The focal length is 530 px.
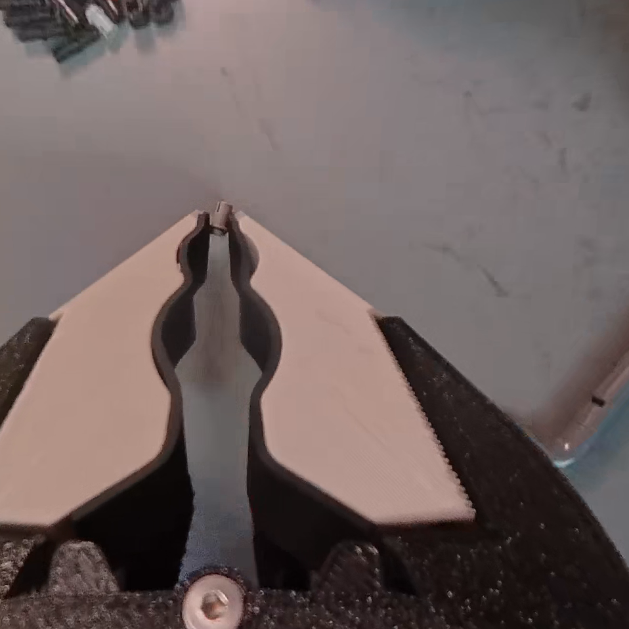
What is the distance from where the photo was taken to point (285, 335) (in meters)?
0.09

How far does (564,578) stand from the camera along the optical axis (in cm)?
6.7

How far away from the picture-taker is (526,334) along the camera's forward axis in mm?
160

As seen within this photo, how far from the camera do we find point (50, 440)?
0.07 m

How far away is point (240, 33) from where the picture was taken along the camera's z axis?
156 mm

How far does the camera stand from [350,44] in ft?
0.52

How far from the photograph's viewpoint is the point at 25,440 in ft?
0.23

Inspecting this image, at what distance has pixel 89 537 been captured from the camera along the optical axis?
6.2cm

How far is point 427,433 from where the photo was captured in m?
0.08
